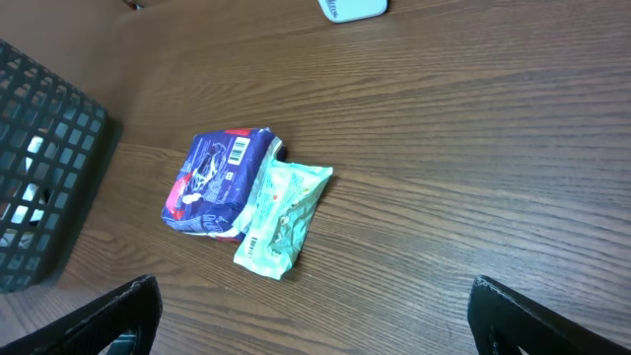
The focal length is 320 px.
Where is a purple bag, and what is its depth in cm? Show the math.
Position in the image: (209, 208)
Edges: (199, 234), (246, 129)
Apparent span = sqrt((246 - 199)^2 + (234 - 129)^2) = 115 px
Actual span ≈ 13.0 cm
Depth = focal length * actual span / apparent span = 320 * 13.0 / 115 = 36.2 cm
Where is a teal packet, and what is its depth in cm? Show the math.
Position in the image: (294, 181)
Edges: (257, 273), (302, 165)
Apparent span = sqrt((302 - 257)^2 + (273 - 165)^2) = 117 px
Actual span ≈ 12.2 cm
Depth = focal length * actual span / apparent span = 320 * 12.2 / 117 = 33.4 cm
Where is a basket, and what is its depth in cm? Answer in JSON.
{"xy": [60, 136], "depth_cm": 53.5}
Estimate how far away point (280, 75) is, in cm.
46.2
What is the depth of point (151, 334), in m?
0.091
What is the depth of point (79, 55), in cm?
89.1
